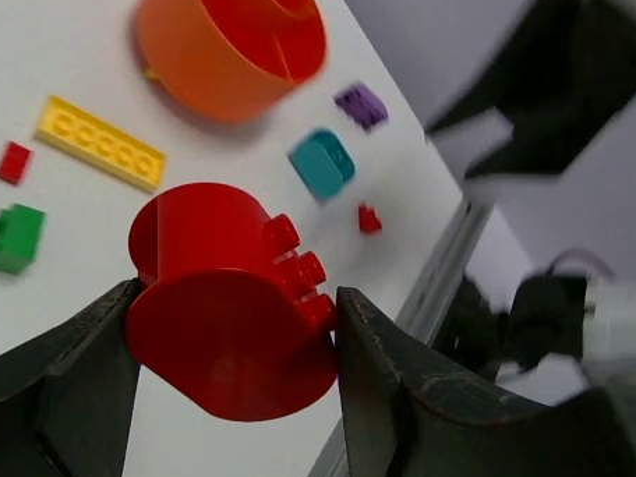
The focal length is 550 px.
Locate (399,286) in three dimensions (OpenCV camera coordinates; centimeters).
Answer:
(8.8, 5.3, 61.6)

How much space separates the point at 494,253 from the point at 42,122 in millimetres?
643

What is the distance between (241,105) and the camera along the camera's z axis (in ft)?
1.44

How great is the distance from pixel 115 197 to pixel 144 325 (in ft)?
0.97

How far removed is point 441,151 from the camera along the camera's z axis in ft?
2.73

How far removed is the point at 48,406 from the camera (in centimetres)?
7.6

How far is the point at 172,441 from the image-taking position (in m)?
0.36

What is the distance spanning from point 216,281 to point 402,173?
60.9 cm

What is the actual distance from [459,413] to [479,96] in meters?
0.34

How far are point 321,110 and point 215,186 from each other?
1.640 feet

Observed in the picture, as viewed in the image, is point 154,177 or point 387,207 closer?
point 154,177

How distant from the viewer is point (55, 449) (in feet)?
0.26

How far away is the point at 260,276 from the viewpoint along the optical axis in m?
0.11

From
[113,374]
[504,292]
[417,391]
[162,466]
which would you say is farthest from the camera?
[504,292]

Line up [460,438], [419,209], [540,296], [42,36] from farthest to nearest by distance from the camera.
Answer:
[419,209] → [540,296] → [42,36] → [460,438]

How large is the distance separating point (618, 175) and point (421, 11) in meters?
0.35

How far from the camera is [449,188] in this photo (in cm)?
78.5

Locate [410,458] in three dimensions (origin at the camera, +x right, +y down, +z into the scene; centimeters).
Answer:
(1.2, 2.9, 7.5)

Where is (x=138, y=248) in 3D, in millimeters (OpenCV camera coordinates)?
(-44, 3, 131)

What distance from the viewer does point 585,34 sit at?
0.35 meters

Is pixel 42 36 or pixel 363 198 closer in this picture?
pixel 42 36

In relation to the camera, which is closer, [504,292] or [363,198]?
[363,198]

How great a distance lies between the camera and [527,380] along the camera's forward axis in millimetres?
764
